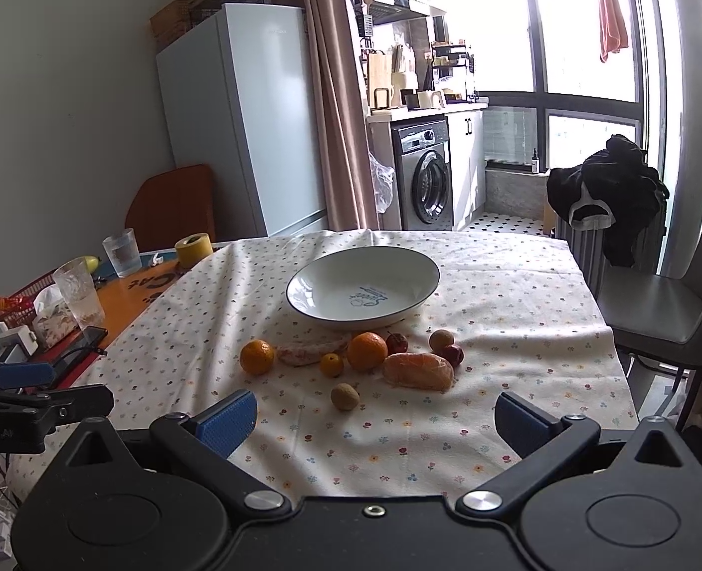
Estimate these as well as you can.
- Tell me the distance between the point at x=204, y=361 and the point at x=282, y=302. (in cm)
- Looks like 15.0 centimeters.
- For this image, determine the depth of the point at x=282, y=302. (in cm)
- Approximately 54.2 centimeters.
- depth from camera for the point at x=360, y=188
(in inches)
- Looks like 59.6 inches.
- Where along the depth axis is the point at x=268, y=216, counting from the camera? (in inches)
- That's 49.6 inches.
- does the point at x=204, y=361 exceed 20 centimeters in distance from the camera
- yes
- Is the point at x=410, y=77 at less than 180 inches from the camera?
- yes
